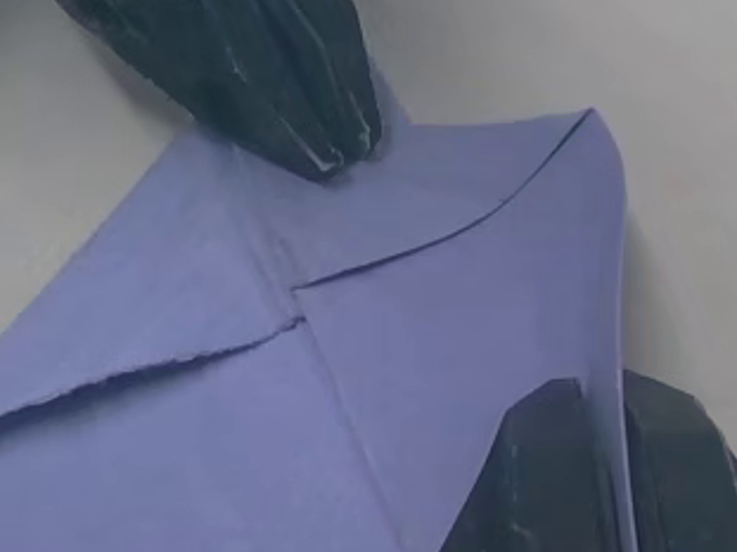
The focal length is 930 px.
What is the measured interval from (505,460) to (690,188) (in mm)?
63

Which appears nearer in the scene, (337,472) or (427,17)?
(337,472)

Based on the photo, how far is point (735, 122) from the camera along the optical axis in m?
0.128

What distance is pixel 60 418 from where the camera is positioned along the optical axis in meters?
0.111

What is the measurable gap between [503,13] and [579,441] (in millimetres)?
92

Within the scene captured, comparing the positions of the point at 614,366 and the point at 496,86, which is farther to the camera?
the point at 496,86

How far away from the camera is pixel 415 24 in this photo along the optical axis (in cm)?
14.7

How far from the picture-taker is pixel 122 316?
11.9 centimetres

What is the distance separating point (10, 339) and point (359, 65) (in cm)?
5.6

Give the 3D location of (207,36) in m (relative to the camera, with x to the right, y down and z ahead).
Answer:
(-0.019, -0.029, 0.118)

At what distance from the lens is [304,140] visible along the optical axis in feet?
0.409

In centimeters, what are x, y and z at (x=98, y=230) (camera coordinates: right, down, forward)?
(-3.5, -0.6, 13.1)

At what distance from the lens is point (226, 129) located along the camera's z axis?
0.129 metres

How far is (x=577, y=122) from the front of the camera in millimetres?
129

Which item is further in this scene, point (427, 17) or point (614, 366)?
point (427, 17)

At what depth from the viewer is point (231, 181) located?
0.423 feet

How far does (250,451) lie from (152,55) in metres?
0.052

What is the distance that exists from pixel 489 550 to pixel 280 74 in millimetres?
75

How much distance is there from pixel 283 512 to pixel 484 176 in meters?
0.052

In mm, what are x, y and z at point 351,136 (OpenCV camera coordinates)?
(-2, -18, 124)

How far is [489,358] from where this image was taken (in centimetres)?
10.7
